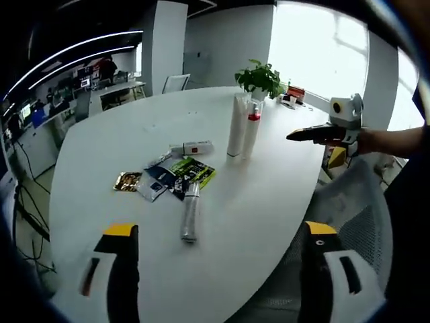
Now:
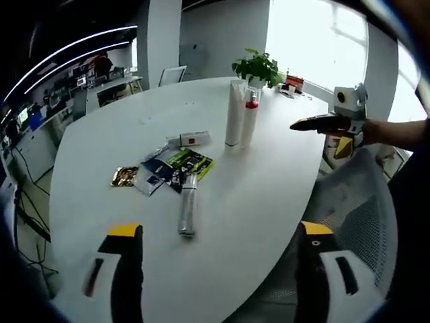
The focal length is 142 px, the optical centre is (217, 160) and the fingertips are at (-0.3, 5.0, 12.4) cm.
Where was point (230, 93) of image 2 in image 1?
[234, 106]
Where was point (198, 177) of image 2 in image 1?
[200, 186]
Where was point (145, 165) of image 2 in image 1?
[148, 171]
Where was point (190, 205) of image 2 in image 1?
[192, 212]
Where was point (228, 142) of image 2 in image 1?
[230, 153]
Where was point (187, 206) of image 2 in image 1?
[189, 213]
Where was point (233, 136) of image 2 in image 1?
[235, 147]
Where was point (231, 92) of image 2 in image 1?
[235, 105]
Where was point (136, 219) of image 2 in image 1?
[135, 221]
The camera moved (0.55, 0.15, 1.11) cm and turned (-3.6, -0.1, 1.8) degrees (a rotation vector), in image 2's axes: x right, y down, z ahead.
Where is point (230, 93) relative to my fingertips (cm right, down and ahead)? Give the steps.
Match in image 1: (234, 106)
Lens distortion: small
With the camera's turn undone = (234, 106) rotated by (3.6, 0.1, -1.8) degrees = (233, 95)
Shift in x = 233 − 230 = 3 px, too small to triangulate
Estimated depth ≈ 25.8 cm
Right of the camera ≈ 2.6 cm
Down from the camera ≈ -13.2 cm
Offset = (right, down, depth) − fingertips = (2.6, -13.2, 25.8) − (-0.3, 5.0, 12.4) = (2.9, -18.2, 13.4) cm
Would the fingertips close on that exact spot? no
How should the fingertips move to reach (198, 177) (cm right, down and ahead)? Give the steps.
Match in image 1: (200, 186)
Lens distortion: small
With the camera's turn undone = (200, 186) rotated by (3.6, 0.1, -1.8) degrees = (201, 177)
Shift in x = 201 − 198 = 3 px, too small to triangulate
Estimated depth ≈ 30.2 cm
Right of the camera = (x − centre x) × depth / focal length = (198 − 217) × 30.2 / 142 = -4.0 cm
Down from the camera = (y − centre y) × depth / focal length = (177 − 160) × 30.2 / 142 = 3.6 cm
Offset = (right, down, depth) − fingertips = (-4.0, 3.6, 30.2) − (-0.3, 5.0, 12.4) = (-3.7, -1.4, 17.8) cm
Would the fingertips close on that exact spot? no
